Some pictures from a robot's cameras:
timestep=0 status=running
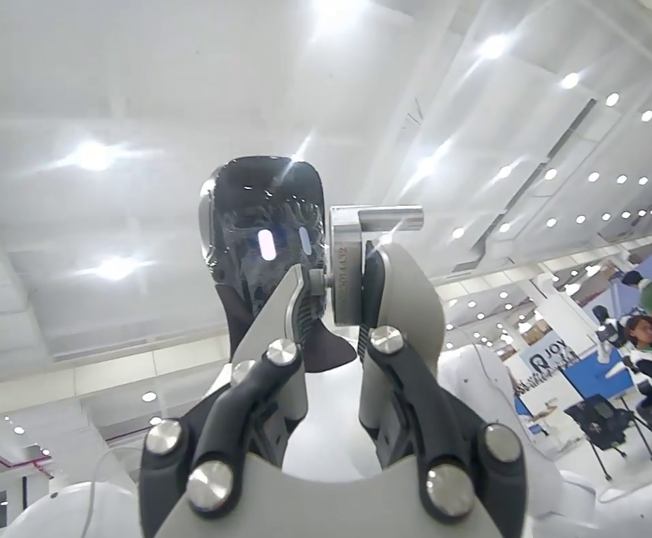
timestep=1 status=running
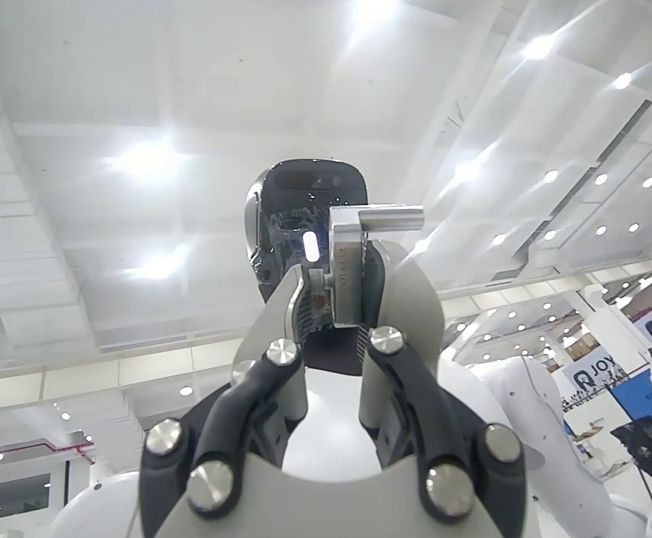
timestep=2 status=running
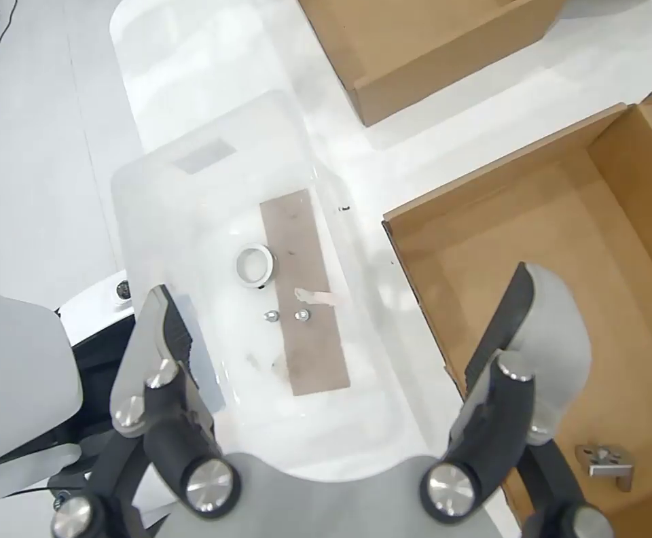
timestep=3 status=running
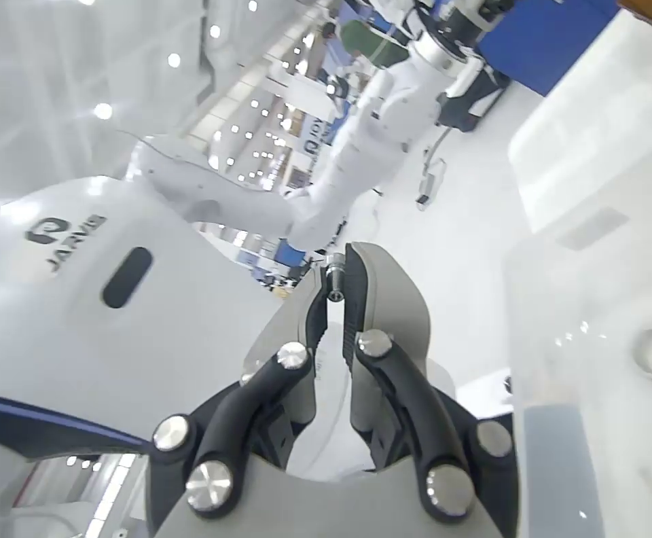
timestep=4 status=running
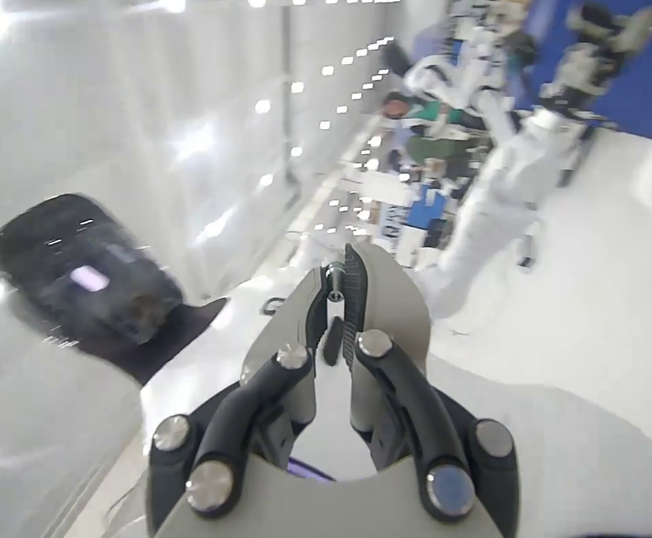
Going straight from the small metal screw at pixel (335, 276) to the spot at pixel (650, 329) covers 5.6 feet.
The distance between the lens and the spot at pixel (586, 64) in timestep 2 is 1.0 feet.
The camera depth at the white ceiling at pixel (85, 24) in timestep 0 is 7.7 feet.
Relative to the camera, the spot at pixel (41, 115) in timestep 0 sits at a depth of 8.6 feet.
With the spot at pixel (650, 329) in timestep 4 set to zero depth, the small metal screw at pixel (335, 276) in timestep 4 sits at -3.6 feet.
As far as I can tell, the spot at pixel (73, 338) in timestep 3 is 0.8 feet from the camera.
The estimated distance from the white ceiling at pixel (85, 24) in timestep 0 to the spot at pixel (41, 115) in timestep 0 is 2.9 feet.
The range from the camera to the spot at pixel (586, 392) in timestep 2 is 0.9 feet.
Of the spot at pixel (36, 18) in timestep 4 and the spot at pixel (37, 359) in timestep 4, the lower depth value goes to the spot at pixel (36, 18) in timestep 4.
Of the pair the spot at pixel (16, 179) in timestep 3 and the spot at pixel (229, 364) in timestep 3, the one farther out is the spot at pixel (16, 179) in timestep 3.
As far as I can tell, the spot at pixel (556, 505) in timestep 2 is 0.2 feet from the camera.
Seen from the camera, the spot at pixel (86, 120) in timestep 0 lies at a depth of 9.1 feet.
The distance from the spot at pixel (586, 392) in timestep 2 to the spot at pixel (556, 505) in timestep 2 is 0.9 feet.
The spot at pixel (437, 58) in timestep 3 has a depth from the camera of 1.3 feet.
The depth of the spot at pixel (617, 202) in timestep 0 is 20.7 feet.
